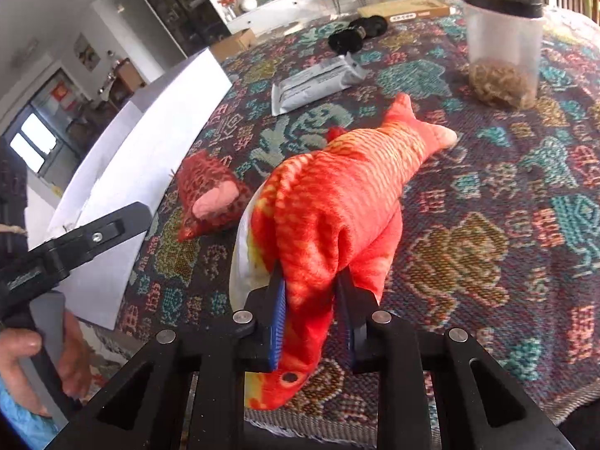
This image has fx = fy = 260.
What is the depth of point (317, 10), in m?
2.18
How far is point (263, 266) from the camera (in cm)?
11.5
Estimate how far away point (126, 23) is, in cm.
262.5
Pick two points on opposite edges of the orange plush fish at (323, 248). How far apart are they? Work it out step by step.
Real size ≈ 7.4 cm
Edge pixels: (251, 214), (386, 278)
Size in the image = sqrt((386 - 251)^2 + (278 - 214)^2) = 149 px
